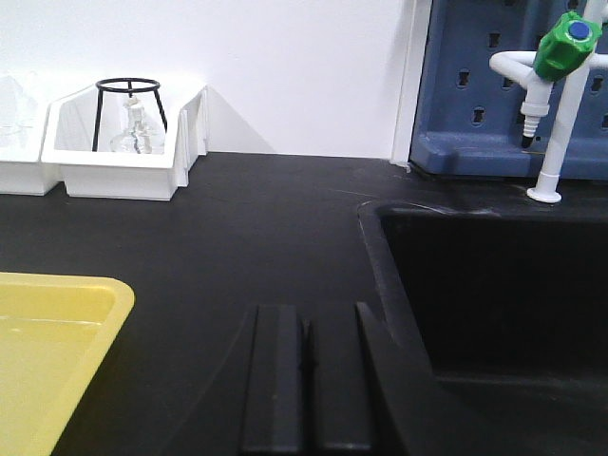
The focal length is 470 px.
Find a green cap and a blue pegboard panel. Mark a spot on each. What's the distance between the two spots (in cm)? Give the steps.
Green cap: pixel (560, 57), depth ≈ 41.0 cm
Blue pegboard panel: pixel (475, 85), depth ≈ 73.1 cm
Gap in the image plane ≈ 7.5 cm
Depth gap = 73.1 − 41.0 = 32.1 cm
Distance = √(gap in the image plane² + depth gap²) = √(7.5² + 32.1²) = 33.0 cm
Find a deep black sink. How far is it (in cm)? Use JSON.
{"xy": [494, 295], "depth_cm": 65.6}
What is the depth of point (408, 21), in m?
0.717
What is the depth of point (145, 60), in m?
0.743
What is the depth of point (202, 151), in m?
0.774
